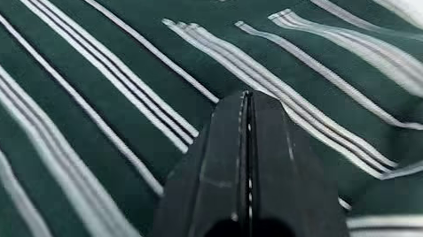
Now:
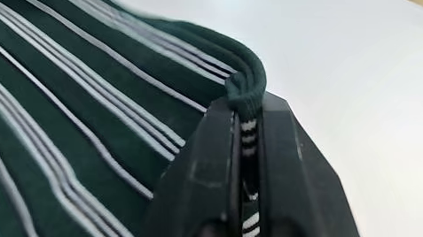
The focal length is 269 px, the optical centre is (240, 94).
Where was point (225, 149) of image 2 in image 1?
on the gripper
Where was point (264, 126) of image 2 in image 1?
on the gripper
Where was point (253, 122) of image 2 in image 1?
on the gripper
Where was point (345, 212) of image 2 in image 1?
on the gripper
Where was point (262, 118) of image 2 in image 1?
on the gripper
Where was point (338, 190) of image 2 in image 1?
on the gripper
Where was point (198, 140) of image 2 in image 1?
on the gripper
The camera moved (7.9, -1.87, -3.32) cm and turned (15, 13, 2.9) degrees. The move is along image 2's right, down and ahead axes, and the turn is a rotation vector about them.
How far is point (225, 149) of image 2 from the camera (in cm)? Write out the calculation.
Match in image 1: it moves with the camera, so can't triangulate
Depth by eye ≈ 6.5 cm
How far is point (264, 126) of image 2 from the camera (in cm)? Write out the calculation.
Match in image 1: it moves with the camera, so can't triangulate
Depth by eye ≈ 7.1 cm
